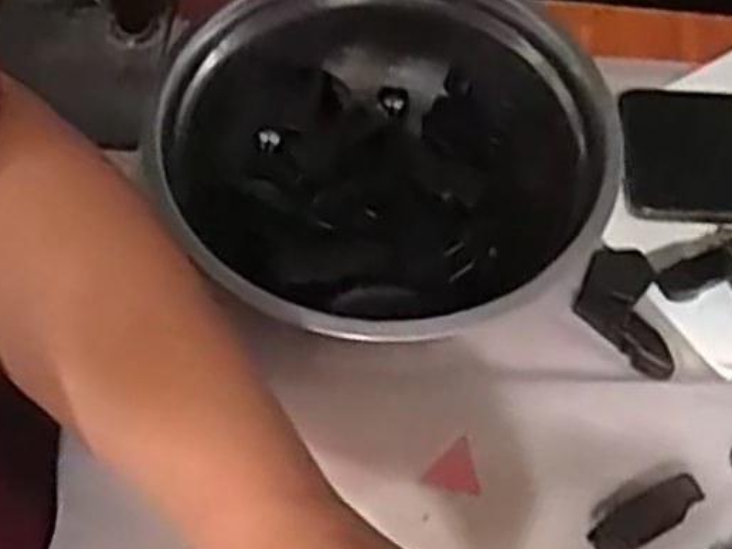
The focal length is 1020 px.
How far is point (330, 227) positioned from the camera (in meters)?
0.45

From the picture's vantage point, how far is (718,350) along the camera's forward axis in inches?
18.03

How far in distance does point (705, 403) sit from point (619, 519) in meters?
0.07

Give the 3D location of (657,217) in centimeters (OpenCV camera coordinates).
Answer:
(14.1, -2.8, 48.9)

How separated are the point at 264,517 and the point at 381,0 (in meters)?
0.31

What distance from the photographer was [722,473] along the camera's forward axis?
16.99 inches

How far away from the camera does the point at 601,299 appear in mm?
469

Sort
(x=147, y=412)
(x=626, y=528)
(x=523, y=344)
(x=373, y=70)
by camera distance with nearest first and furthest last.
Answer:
(x=147, y=412), (x=626, y=528), (x=523, y=344), (x=373, y=70)

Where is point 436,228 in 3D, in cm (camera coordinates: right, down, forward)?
(3.1, -2.0, 43.9)

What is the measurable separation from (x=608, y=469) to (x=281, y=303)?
0.16 meters

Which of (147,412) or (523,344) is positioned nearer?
(147,412)

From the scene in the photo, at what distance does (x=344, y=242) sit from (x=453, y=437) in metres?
0.10

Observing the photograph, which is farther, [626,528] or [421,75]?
[421,75]

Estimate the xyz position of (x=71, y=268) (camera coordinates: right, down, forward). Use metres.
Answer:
(-0.095, -0.002, 0.332)

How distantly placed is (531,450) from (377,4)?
0.748 ft

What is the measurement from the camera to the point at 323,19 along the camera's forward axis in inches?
19.94

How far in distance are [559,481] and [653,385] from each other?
0.06 meters

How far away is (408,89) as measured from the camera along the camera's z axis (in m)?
0.52

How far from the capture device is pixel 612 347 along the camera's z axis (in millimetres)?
457

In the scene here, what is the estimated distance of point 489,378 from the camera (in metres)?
0.44

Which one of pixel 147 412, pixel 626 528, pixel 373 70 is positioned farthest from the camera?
pixel 373 70

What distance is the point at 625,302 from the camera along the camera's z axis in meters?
0.47

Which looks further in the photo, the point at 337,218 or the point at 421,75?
the point at 421,75
